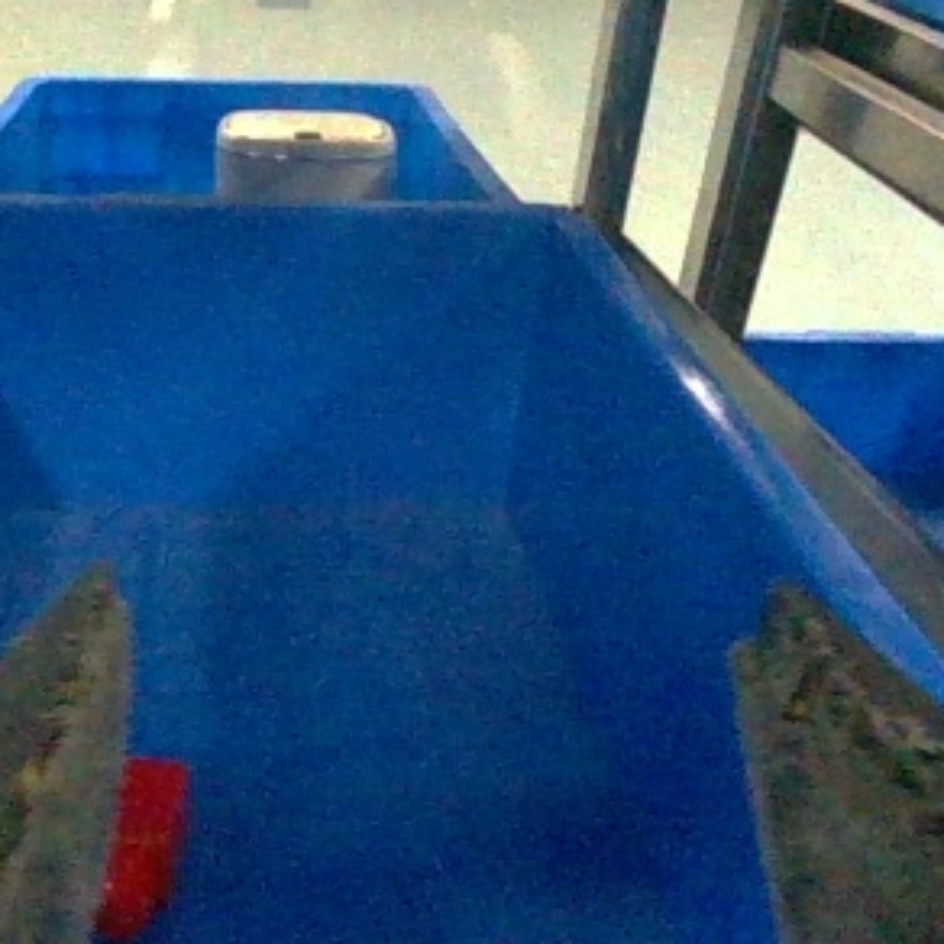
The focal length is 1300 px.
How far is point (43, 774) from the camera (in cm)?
7.9
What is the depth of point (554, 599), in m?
0.61
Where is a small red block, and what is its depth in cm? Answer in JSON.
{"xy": [156, 783], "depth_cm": 45.9}
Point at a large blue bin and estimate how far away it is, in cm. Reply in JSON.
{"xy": [66, 137], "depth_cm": 104.1}
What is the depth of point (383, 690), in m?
0.56
